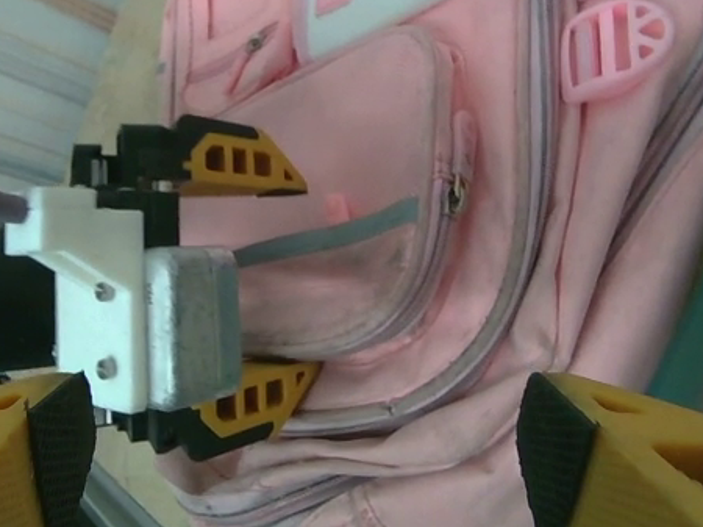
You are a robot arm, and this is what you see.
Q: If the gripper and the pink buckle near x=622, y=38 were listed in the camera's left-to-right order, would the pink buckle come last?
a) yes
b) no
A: a
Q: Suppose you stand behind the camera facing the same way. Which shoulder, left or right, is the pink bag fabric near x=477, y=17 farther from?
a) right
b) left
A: b
